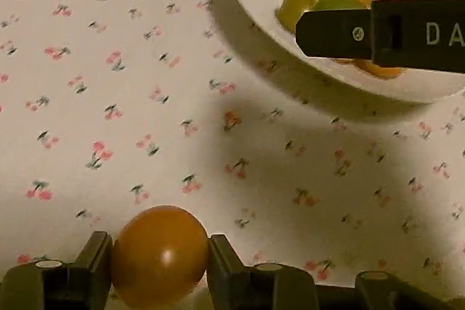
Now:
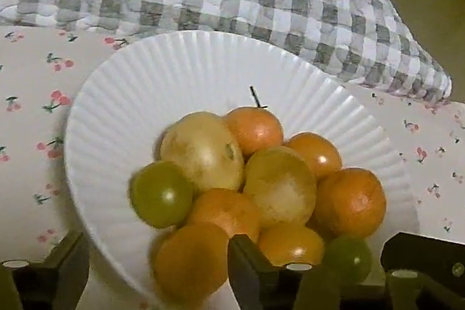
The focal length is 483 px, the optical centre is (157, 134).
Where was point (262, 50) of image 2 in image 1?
out of view
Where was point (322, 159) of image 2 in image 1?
hidden
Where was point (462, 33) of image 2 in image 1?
out of view
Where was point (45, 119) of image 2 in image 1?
out of view
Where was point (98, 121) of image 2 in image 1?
out of view
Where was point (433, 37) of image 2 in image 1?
out of view
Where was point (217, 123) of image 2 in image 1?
out of view
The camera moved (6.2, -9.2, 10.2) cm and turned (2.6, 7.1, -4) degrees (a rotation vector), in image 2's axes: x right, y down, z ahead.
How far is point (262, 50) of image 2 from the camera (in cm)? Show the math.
In image 1: out of view, so can't triangulate
Depth by eye ≈ 32.0 cm
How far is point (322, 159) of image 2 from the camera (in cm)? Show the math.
In image 1: hidden, so can't triangulate
Depth by eye ≈ 26.7 cm
